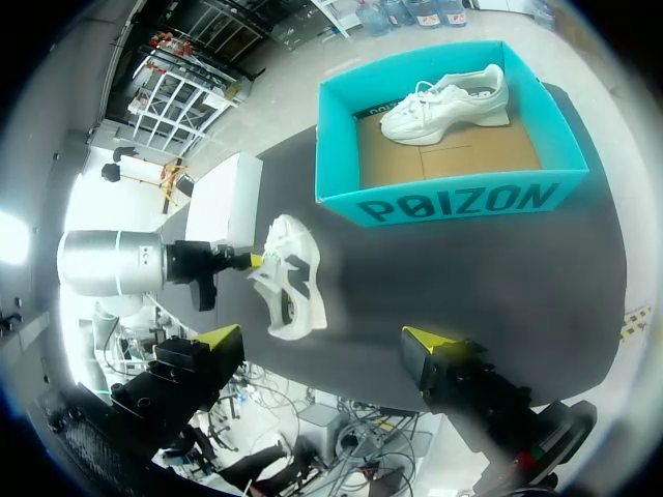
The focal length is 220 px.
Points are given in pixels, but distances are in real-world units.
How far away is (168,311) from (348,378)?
4.461ft

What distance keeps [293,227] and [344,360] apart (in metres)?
0.32

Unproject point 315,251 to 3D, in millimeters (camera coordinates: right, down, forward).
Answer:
(-20, -1, 490)

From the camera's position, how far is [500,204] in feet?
0.80

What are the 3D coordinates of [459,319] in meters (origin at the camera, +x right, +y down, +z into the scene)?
(0.232, 0.116, 0.311)

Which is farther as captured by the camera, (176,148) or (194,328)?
(176,148)

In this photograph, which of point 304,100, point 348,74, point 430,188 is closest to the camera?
point 430,188

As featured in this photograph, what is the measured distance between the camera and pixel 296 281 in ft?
1.48

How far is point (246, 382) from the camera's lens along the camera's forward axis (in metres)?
1.73

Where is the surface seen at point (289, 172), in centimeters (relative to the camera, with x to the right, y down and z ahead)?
(-9.9, -22.5, 59.0)

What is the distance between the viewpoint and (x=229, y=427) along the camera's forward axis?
1928 mm

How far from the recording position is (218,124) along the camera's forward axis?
10.290 feet

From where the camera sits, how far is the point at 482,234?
0.30 m

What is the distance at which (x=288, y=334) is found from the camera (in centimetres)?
41.9

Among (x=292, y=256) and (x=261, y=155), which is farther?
(x=261, y=155)

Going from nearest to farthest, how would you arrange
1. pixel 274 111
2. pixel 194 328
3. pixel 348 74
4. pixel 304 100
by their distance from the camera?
pixel 348 74 → pixel 194 328 → pixel 304 100 → pixel 274 111

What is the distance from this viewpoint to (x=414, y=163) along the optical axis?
38.4cm

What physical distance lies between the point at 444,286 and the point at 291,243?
0.32 m

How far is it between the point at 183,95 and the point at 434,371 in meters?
4.76

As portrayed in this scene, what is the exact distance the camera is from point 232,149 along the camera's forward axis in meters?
2.55

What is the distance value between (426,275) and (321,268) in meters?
0.23

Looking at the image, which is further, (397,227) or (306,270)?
(306,270)

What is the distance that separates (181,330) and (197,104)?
4.00 metres
